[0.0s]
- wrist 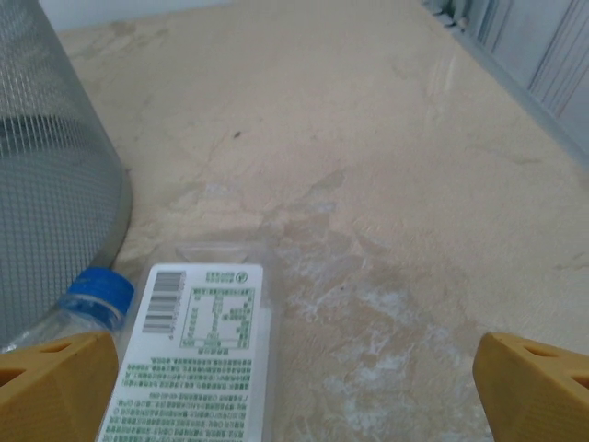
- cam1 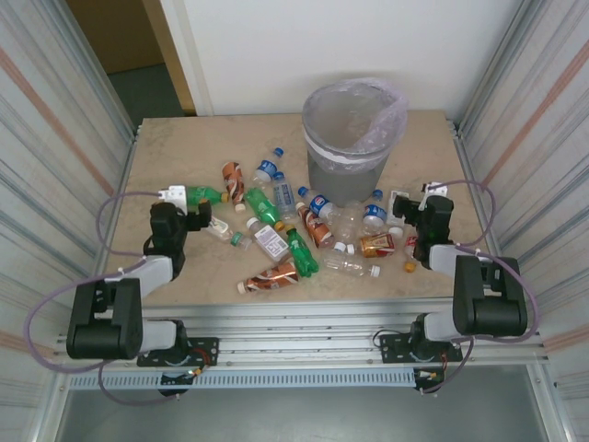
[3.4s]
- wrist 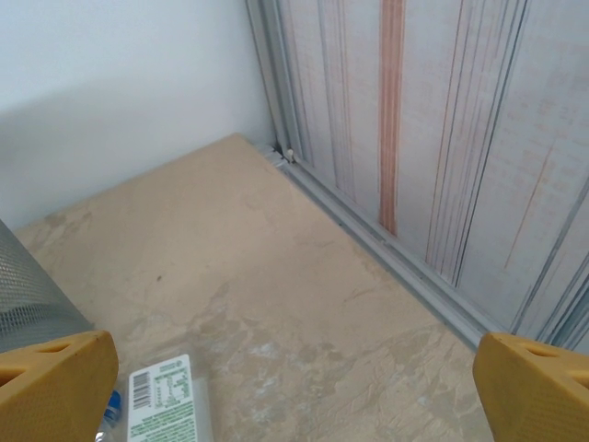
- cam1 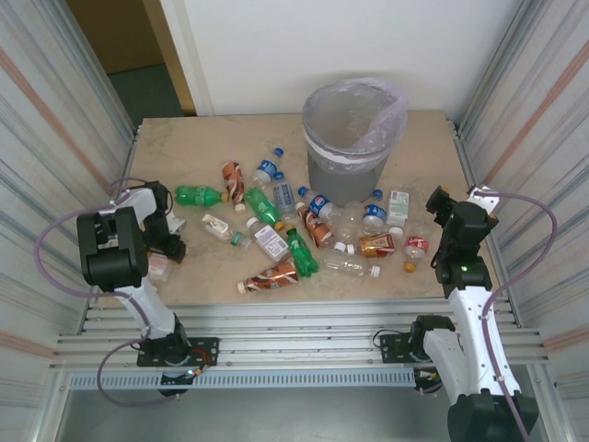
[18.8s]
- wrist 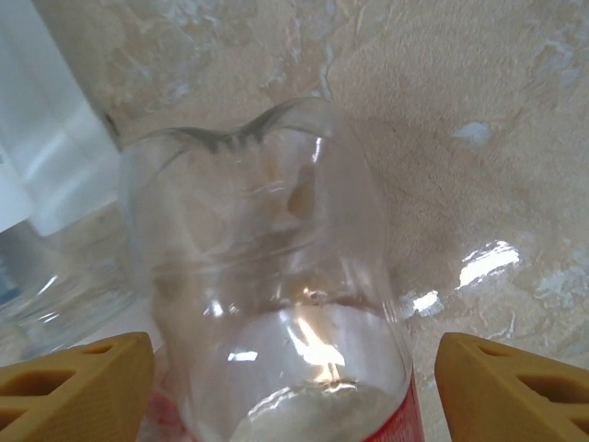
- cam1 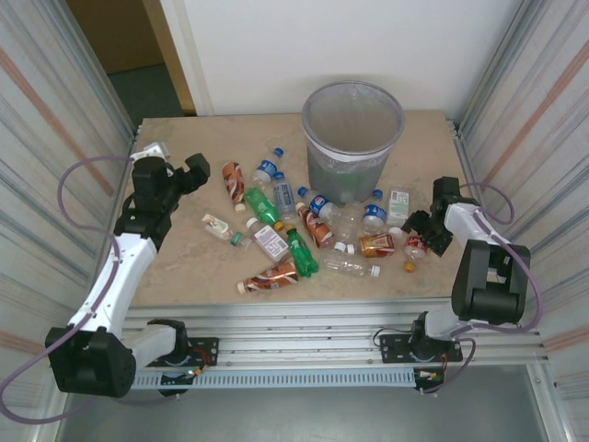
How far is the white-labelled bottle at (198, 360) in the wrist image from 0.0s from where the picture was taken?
139 millimetres
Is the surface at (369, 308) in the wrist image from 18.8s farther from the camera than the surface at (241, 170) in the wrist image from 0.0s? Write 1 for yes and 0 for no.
0
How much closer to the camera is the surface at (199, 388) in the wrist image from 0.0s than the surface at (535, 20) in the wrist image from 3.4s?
86 millimetres
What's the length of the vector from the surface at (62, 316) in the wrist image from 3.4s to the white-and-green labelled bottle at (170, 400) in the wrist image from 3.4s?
129 millimetres
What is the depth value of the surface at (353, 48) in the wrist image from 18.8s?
103 millimetres
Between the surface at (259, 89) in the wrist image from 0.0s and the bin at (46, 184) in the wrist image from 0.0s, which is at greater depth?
The surface at (259, 89) in the wrist image from 0.0s
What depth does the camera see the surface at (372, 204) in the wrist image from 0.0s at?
231 millimetres
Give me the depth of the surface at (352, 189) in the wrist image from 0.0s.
239 millimetres
